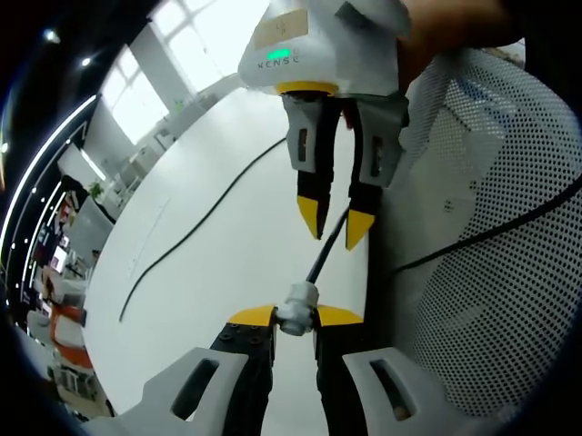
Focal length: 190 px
In this image, the depth of the gland at pixel (x=297, y=304) is roughly 0.103 meters.
Relative to the camera, the spot at pixel (x=152, y=101) sits at a depth of 2.020 meters.
The range from the camera to the spot at pixel (x=311, y=363) is 0.167 meters.
Comparing the spot at pixel (x=304, y=254) and the spot at pixel (x=336, y=291), the smaller distance from the camera belongs to the spot at pixel (x=336, y=291).
The estimated distance from the gland at pixel (x=297, y=304) to the spot at pixel (x=375, y=116) is 0.120 meters.
From the viewpoint of this photo, the spot at pixel (x=375, y=116) is 0.096 meters away.
The camera is separated from the spot at pixel (x=334, y=277) by 0.222 meters.
The image puts the spot at pixel (x=187, y=282) at a depth of 0.297 meters.
